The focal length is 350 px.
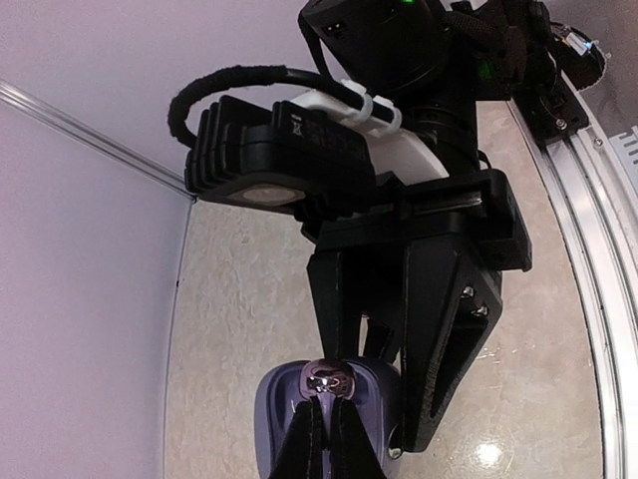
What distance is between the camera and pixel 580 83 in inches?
11.95

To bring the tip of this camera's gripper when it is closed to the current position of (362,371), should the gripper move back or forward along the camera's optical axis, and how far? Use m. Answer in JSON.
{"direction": "forward", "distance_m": 0.017}

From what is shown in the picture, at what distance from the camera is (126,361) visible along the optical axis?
2.013 ft

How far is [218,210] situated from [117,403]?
18.02 inches

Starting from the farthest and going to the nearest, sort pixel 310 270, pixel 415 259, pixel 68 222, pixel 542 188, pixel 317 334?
pixel 68 222, pixel 317 334, pixel 542 188, pixel 310 270, pixel 415 259

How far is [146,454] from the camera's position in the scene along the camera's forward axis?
22.24 inches

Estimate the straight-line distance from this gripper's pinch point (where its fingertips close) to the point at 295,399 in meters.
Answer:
0.01

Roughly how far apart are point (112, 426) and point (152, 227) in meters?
0.46

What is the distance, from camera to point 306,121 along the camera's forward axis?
0.09 m

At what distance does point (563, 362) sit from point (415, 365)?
0.23m

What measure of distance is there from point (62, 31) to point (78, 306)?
0.53m

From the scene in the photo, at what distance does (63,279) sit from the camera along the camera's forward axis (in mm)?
561

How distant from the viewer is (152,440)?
58.9 cm

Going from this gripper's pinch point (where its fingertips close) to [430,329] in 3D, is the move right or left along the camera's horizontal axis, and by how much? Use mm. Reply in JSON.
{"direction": "right", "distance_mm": 36}

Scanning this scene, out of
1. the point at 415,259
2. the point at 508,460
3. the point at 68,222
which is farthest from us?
the point at 68,222

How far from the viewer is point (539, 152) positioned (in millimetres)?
323

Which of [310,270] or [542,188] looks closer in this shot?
[310,270]

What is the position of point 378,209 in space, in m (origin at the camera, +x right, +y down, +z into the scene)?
(0.024, -0.013, 0.145)

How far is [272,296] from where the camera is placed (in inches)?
20.30

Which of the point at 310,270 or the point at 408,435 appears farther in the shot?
the point at 310,270

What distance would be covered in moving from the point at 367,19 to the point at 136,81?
0.63m

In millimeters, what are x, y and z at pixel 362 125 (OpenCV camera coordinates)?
(13, -37, 108)

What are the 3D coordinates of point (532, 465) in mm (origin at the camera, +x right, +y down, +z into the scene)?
(184, 195, 222)

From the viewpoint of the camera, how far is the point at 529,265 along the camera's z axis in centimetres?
14.3

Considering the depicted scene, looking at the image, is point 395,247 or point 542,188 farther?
point 542,188

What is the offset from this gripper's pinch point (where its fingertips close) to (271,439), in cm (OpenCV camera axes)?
(-1.7, 1.3, 0.6)

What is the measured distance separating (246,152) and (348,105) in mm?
36
